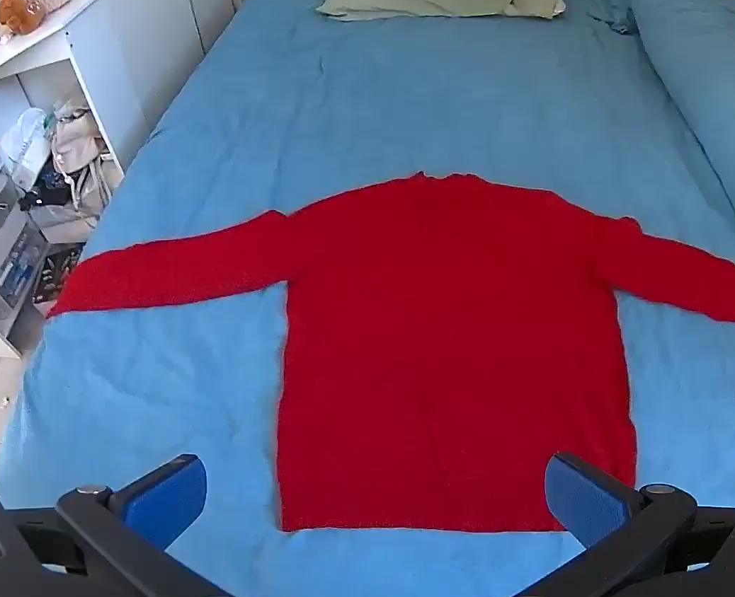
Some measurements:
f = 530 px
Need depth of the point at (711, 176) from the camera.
81.1 centimetres
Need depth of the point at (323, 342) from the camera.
66.0 centimetres
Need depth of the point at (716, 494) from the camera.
49.1 centimetres
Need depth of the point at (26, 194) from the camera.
113.6 centimetres
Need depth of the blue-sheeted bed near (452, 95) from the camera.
100.0 centimetres
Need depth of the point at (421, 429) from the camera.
58.1 centimetres
